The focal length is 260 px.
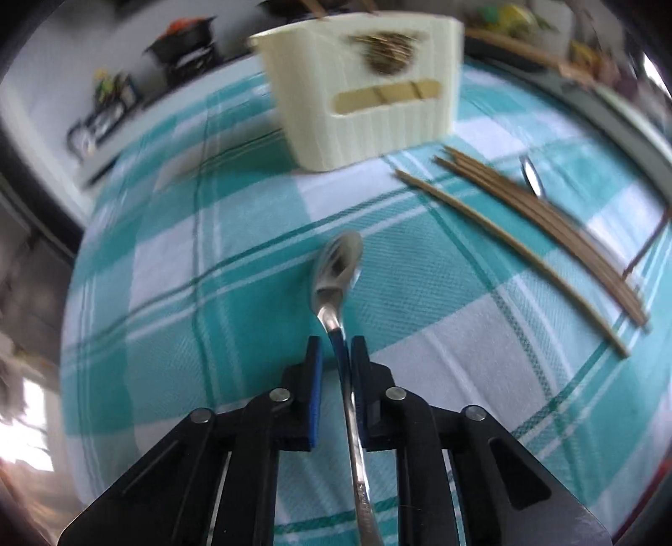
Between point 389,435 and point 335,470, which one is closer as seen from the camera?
point 389,435

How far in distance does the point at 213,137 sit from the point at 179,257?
0.22 m

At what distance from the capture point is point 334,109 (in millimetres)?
160

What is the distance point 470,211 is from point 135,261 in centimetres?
29.9

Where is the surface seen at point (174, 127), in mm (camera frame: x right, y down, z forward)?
(-325, -309, 390)

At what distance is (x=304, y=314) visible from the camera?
148 mm

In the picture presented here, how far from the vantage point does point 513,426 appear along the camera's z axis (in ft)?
0.31

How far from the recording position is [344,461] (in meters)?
0.10

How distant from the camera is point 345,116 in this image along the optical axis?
0.17 metres

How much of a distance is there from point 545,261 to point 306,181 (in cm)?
19.6

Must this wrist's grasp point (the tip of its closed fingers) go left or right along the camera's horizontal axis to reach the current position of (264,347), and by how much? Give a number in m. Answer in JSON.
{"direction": "left", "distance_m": 0.040}

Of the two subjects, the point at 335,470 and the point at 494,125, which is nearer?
the point at 335,470

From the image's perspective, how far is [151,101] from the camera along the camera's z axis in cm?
46.1

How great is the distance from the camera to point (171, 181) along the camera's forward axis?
0.26 metres

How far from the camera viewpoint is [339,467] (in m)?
0.10

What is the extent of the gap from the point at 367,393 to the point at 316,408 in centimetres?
1.8

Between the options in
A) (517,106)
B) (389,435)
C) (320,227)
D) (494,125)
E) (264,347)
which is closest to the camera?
(389,435)

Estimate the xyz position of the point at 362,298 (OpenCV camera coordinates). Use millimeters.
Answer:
(16, 12, 147)

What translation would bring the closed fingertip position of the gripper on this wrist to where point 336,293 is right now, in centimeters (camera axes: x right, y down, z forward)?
(0.2, -2.7, 0.4)

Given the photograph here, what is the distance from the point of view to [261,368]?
136 millimetres

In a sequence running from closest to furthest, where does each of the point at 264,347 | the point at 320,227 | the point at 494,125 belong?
the point at 264,347, the point at 320,227, the point at 494,125

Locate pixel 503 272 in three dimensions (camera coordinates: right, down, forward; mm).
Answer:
(106, -3, 137)

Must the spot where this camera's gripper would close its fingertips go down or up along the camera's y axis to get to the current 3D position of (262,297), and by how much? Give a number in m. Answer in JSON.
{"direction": "up", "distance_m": 0.022}

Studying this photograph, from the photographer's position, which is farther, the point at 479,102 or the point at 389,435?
the point at 479,102

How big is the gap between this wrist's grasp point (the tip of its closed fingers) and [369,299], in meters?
0.03

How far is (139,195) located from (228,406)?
319 mm

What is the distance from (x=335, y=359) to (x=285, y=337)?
0.105 feet
